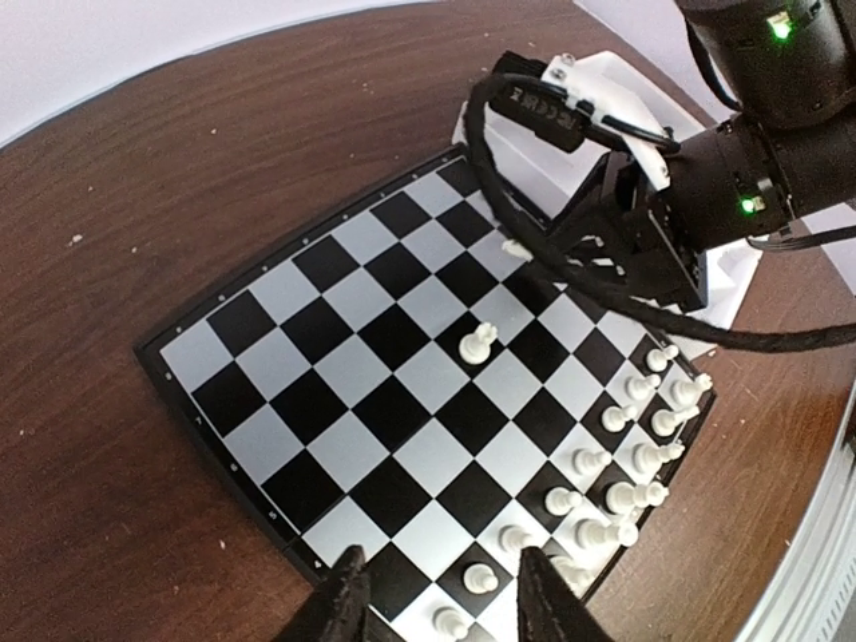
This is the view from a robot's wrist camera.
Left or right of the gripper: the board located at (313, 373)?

left

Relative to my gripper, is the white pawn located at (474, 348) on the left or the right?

right

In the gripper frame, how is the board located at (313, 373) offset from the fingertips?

7.1 cm to the left, 3.1 cm down, 14.5 cm forward

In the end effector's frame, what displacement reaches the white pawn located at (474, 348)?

1.7 cm to the right, 2.6 cm down, 16.7 cm forward

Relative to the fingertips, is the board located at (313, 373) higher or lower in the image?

higher

